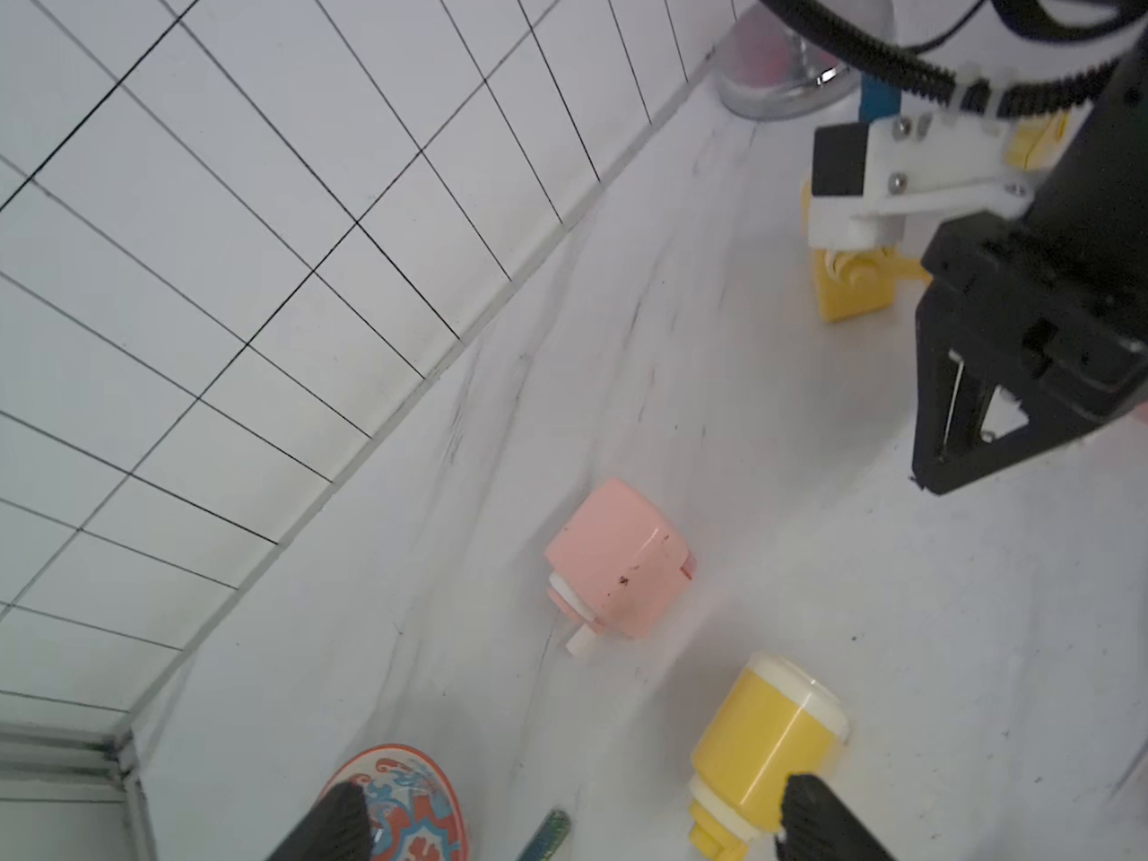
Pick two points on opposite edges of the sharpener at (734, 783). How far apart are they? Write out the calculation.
Actual span ≈ 8.5 cm
Opposite edges: (691, 842), (813, 679)
Apparent span = √((813 - 691)² + (842 - 679)²) = 204 px
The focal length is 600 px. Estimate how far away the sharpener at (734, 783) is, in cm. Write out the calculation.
Depth = focal length × actual span / apparent span = 600 × 8.5 / 204 = 25.0 cm
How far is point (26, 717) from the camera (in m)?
0.527
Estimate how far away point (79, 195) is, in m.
0.378
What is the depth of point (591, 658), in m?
0.381
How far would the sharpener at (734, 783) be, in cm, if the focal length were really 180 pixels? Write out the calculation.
Depth = focal length × actual span / apparent span = 180 × 8.5 / 204 = 7.5 cm
